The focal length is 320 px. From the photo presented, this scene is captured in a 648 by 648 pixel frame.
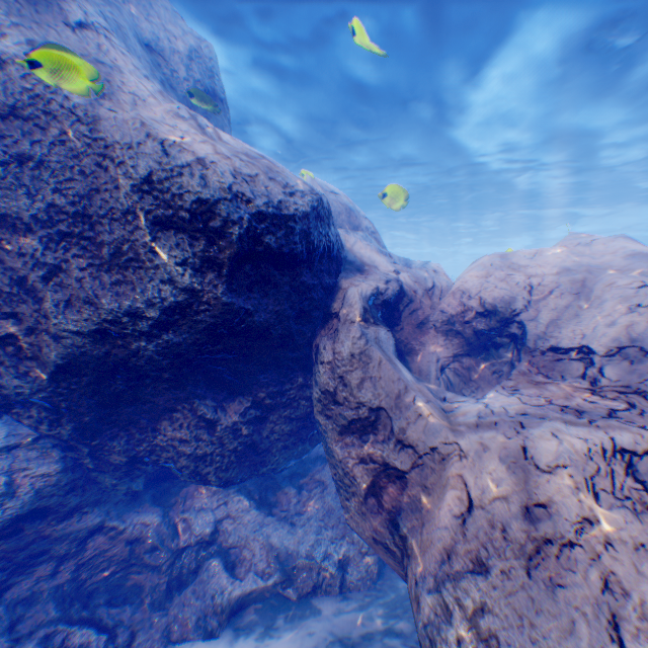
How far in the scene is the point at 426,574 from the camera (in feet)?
11.5

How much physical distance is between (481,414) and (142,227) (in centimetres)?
471

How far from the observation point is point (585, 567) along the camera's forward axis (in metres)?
2.98

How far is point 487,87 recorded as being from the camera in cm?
1088

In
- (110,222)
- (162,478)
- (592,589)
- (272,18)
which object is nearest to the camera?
(592,589)

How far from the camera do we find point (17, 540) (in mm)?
4656

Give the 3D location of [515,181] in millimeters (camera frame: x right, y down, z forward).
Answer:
(11196, -8301, 18906)

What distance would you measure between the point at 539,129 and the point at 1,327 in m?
17.6

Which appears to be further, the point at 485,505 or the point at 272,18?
the point at 272,18

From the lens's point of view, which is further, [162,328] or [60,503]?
[60,503]

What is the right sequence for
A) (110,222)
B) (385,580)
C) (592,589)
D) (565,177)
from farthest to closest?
(565,177), (385,580), (110,222), (592,589)

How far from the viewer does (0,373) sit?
385cm

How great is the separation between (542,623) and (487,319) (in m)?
4.09

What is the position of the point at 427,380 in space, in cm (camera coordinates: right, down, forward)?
(187, 101, 584)

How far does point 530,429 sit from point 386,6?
33.3 ft

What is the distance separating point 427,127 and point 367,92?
11.4 ft

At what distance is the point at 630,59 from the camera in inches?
368

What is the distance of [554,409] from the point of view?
3.88 meters

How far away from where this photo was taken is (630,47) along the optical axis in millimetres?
8938

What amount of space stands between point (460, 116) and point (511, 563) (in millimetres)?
14530

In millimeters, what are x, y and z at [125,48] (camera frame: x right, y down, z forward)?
(-2967, -4115, 4832)

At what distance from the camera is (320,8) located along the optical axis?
8227 millimetres

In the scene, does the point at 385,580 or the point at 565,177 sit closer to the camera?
the point at 385,580
